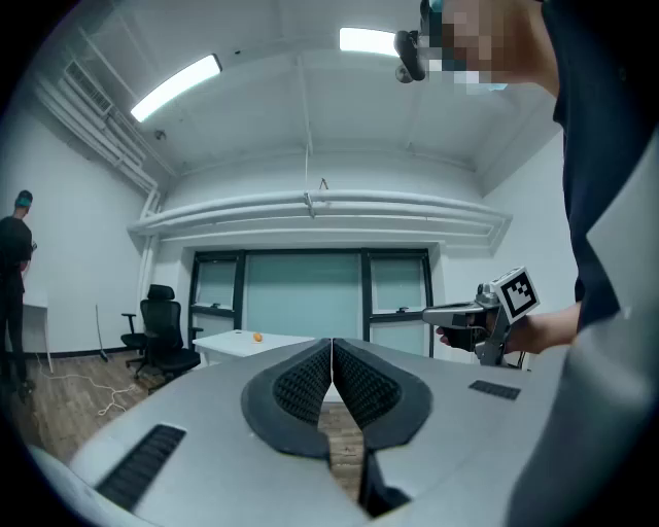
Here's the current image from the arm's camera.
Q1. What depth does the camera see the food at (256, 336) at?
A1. roughly 4.0 feet

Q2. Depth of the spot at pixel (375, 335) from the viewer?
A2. roughly 6.1 feet

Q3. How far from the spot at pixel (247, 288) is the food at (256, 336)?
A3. roughly 3.4 feet

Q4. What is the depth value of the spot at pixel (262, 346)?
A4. roughly 3.7 feet

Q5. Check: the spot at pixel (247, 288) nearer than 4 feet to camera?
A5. no

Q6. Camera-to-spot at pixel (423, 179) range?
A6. roughly 6.2 feet

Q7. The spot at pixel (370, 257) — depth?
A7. roughly 6.7 feet

